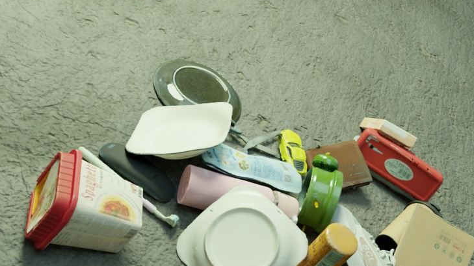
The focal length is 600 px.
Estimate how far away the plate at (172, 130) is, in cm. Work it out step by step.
Edges: (130, 135), (229, 129)
Actual size ~ 16.5 cm
Size in the image = sqrt((229 - 130)**2 + (135 - 129)**2) = 99 px
Distance from the camera = focal length * actual size / size in the image = 600 * 16.5 / 99 = 100.0 cm
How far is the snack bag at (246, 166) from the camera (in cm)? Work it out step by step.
Edges: (201, 155), (302, 185)
Actual size ~ 18.4 cm
Size in the image = sqrt((302 - 201)**2 + (185 - 155)**2) = 105 px
Distance from the camera = focal length * actual size / size in the image = 600 * 18.4 / 105 = 105.1 cm
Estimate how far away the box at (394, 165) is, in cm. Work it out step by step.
Edges: (355, 140), (435, 193)
Actual size ~ 20.6 cm
Size in the image = sqrt((435 - 355)**2 + (193 - 140)**2) = 96 px
Distance from the camera = focal length * actual size / size in the image = 600 * 20.6 / 96 = 128.8 cm
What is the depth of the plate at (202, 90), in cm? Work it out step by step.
Edges: (153, 77), (240, 101)
Actual size ~ 17.2 cm
Size in the image = sqrt((240 - 153)**2 + (101 - 77)**2) = 90 px
Distance from the camera = focal length * actual size / size in the image = 600 * 17.2 / 90 = 114.7 cm
